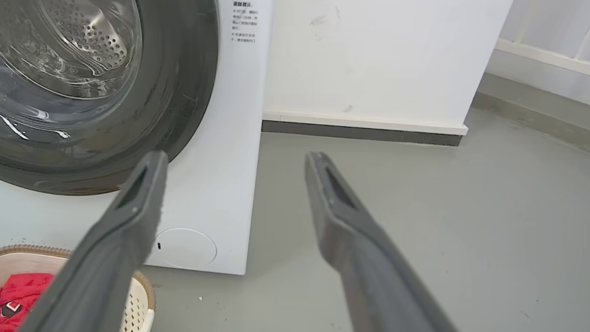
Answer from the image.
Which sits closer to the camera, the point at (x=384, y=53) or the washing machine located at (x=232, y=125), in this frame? The washing machine located at (x=232, y=125) is closer.
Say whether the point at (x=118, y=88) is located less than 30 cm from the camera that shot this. no
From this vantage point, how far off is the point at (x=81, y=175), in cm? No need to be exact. 47 cm from the camera.
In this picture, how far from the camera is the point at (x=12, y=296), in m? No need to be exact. Approximately 0.45 m.
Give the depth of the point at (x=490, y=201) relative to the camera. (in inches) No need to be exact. Close to 41 in.
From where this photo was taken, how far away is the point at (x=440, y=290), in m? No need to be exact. The point at (x=440, y=290) sits about 0.77 m away.
